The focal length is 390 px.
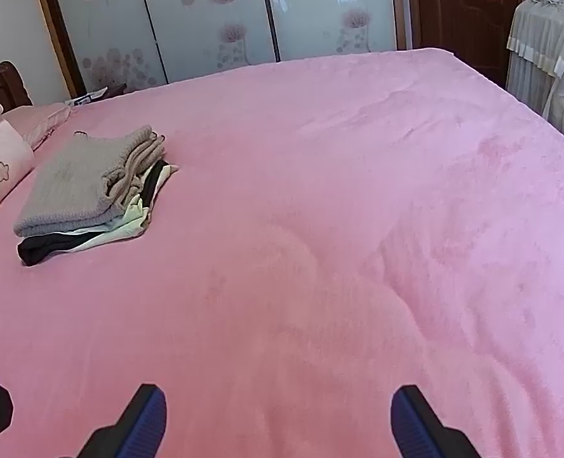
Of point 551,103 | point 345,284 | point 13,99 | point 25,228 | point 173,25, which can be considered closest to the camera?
point 345,284

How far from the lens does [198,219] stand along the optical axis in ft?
2.12

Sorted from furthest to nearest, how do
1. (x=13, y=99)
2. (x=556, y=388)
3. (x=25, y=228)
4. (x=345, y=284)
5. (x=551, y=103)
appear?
(x=13, y=99)
(x=551, y=103)
(x=25, y=228)
(x=345, y=284)
(x=556, y=388)

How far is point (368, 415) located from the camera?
0.33 metres

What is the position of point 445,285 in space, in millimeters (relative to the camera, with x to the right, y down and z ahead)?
(200, 64, 444)

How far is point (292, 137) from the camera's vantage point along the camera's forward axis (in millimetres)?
857

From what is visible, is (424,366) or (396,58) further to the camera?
(396,58)

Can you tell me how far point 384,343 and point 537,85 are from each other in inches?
66.82

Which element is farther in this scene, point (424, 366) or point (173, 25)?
point (173, 25)

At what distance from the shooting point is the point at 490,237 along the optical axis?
19.58 inches

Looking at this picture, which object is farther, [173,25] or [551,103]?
[173,25]

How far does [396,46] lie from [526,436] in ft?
7.30

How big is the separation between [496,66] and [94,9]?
282.3 cm

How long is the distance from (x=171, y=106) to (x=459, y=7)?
229.4 cm

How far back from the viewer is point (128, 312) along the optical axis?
19.47 inches

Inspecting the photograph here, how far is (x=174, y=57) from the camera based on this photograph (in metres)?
2.16

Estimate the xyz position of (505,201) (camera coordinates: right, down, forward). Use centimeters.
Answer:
(36.1, -5.6, 56.0)

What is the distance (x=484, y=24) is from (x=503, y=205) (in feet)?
8.59

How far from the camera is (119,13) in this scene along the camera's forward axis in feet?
6.46

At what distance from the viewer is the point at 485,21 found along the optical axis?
2327 mm

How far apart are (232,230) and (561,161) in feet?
2.17

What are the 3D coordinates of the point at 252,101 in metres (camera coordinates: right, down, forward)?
(-0.087, -0.385, 1.132)

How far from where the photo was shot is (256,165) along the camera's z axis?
771 mm
